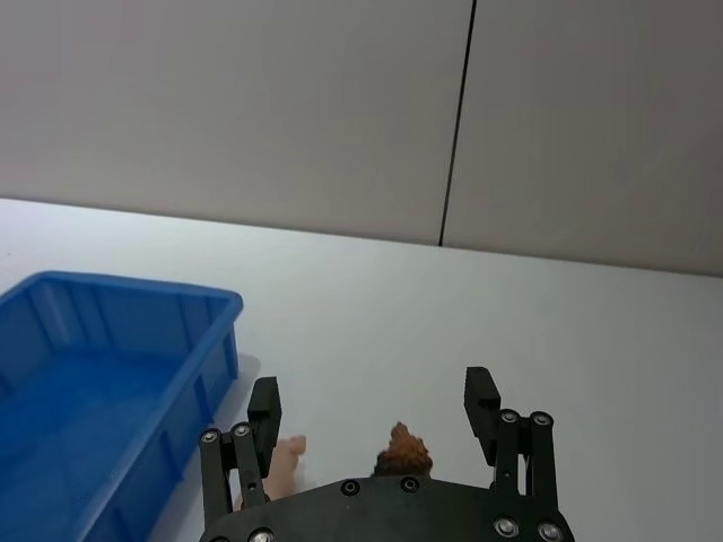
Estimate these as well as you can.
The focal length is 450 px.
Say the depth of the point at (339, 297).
Roughly 47.4cm

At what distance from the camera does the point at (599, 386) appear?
Roughly 37.6cm

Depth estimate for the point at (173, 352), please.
Roughly 37.8cm

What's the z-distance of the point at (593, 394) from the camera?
Roughly 36.8cm

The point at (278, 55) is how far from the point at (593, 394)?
Roughly 46.6cm

